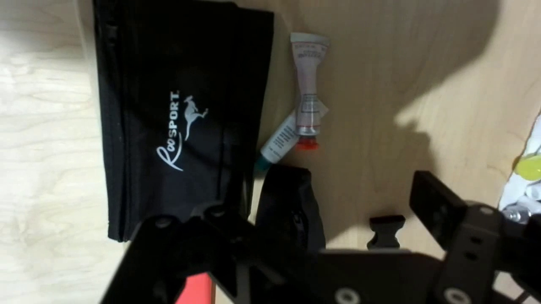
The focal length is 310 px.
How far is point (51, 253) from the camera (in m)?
0.324
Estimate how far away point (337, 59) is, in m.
0.230
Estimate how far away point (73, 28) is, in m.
0.245
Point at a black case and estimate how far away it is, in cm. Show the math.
Position in the image: (183, 50)
Opposite edges: (102, 120), (259, 120)
Size in pixels = 259 - 102 = 157 px
Real size ≈ 10.7 cm
Depth = focal length * real size / size in pixels = 310 * 10.7 / 157 = 21.1 cm
